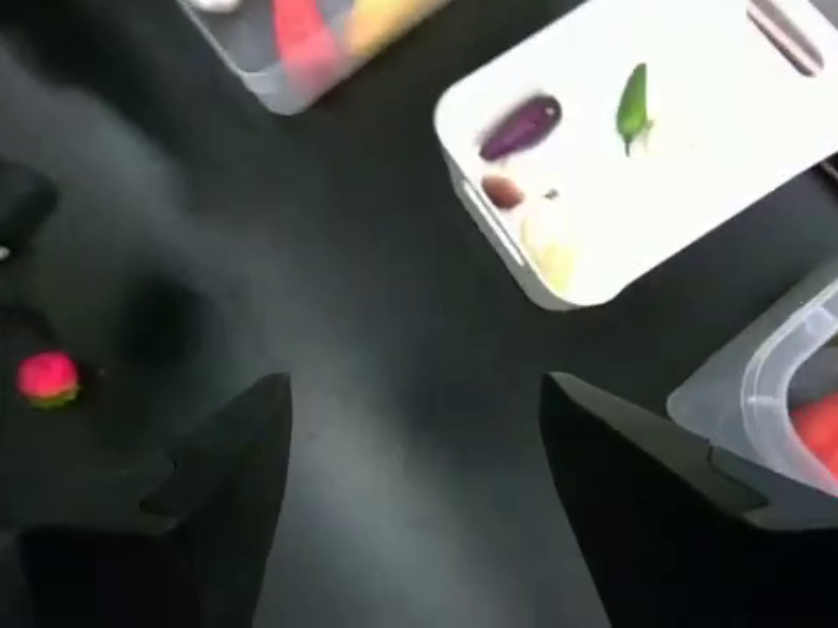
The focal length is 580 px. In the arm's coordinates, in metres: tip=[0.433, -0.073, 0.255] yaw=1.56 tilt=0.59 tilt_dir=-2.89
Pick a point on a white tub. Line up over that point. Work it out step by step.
White tub: pixel (662, 143)
Going straight down, the gripper lands at: (465, 424)
Offset right in the image ≈ 0.129 m
Offset up in the image ≈ 0.173 m
Image right, in the arm's axes = (cos(yaw), sin(yaw)) = (cos(1.56), sin(1.56)) = (0.011, 1.000)
Image up, in the arm's axes = (-sin(yaw), cos(yaw)) = (-1.000, 0.011)
Move = offset right · image right + offset up · image up = 0.129 · (0.011, 1.000) + 0.173 · (-1.000, 0.011) = (-0.172, 0.131) m
Goal = tip + move = (0.433, -0.073) + (-0.172, 0.131) = (0.261, 0.058) m
Distance to move = √((-0.172)² + 0.131²) = 0.216 m
Lined up to begin with (within 0.02 m)? 0.216 ≥ 0.02, so no
